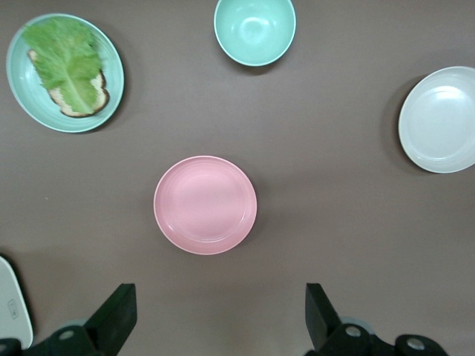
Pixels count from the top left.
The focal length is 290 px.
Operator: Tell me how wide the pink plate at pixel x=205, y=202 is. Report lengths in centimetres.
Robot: Around 19.8 cm.
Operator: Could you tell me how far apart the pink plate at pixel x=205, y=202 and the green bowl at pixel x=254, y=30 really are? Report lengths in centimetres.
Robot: Around 33.2 cm.
